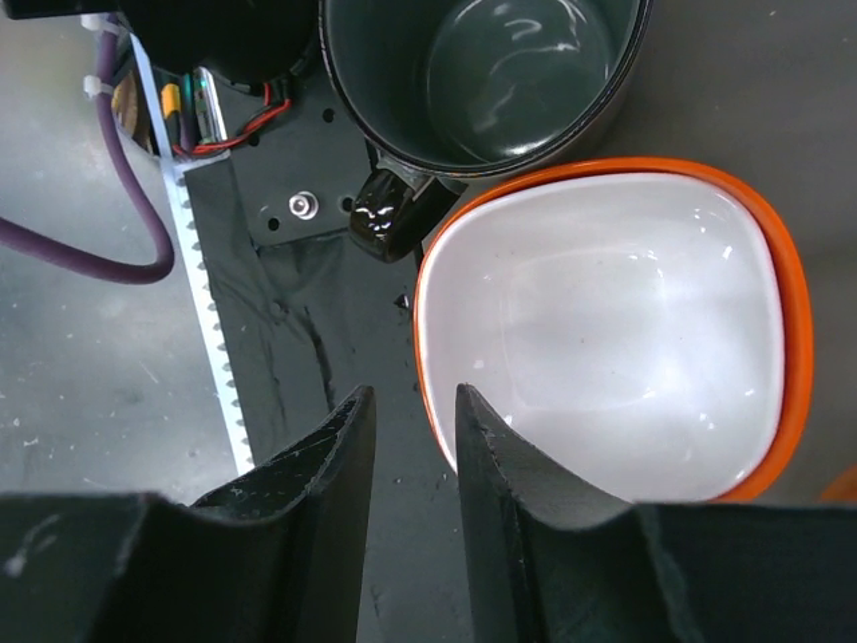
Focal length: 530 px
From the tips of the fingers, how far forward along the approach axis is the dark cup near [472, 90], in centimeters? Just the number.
13.5

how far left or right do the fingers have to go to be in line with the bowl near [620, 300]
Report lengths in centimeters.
right: 6.8

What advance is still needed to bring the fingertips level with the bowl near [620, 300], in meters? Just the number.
0.038

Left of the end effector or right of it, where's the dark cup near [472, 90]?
right

